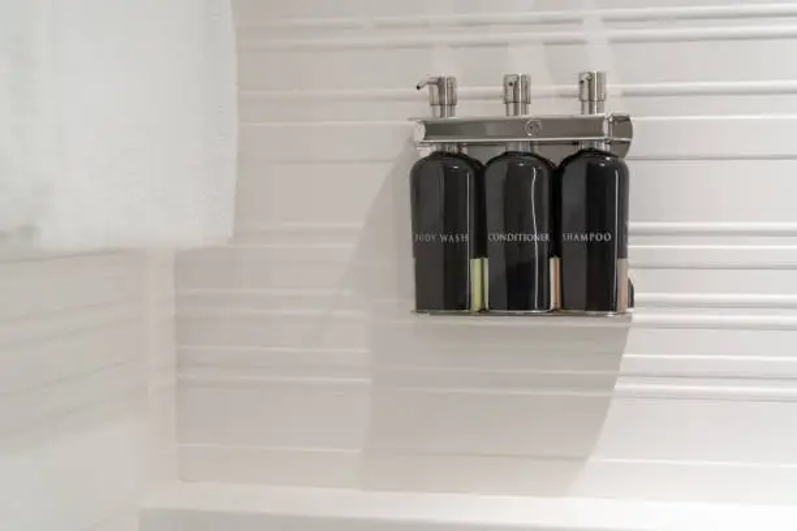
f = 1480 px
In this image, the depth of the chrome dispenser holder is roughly 1.36 m.
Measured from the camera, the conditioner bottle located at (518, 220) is 1.36 m away.
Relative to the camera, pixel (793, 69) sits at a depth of 1.39 m.
